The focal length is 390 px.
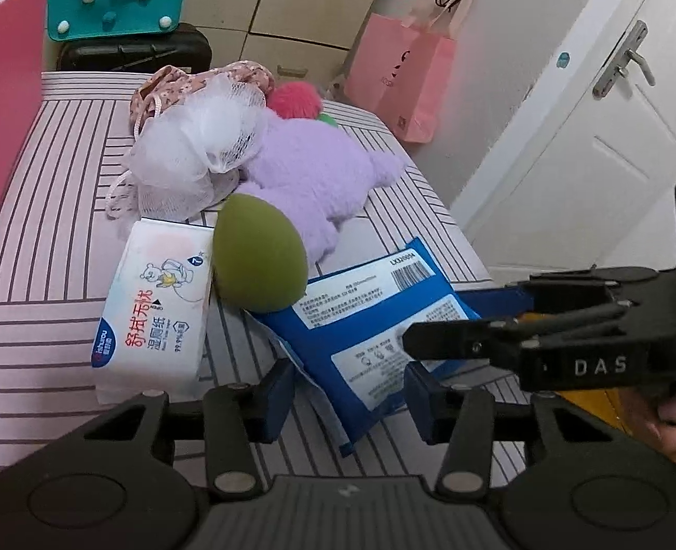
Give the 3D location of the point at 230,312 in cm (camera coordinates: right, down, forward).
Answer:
(-5.1, 1.8, 18.0)

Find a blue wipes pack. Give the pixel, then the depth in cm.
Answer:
(368, 323), 18.3 cm

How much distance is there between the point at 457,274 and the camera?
0.27 metres

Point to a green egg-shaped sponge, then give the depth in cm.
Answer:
(259,255), 14.9 cm

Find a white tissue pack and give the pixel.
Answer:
(155, 312)

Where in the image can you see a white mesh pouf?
(197, 141)

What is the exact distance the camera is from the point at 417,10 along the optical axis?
796 mm

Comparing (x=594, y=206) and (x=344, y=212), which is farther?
(x=594, y=206)

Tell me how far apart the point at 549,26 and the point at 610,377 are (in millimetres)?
746

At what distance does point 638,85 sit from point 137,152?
3.405 feet

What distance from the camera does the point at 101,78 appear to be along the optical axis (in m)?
0.27

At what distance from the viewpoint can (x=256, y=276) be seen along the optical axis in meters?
0.15

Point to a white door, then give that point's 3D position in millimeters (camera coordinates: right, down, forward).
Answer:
(602, 141), at (668, -343, 775)

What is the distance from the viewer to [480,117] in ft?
2.41

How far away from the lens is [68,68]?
566 millimetres

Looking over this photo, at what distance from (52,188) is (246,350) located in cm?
15.4

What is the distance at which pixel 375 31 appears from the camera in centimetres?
87.0

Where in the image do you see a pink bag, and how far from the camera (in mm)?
(404,83), 812 mm

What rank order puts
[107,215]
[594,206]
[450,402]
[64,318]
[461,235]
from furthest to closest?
[594,206]
[461,235]
[107,215]
[64,318]
[450,402]

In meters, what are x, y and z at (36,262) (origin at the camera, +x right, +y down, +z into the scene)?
(-0.149, -0.007, 0.149)

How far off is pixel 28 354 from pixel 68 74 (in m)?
0.28

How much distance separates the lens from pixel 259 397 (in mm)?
109

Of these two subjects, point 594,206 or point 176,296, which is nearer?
point 176,296
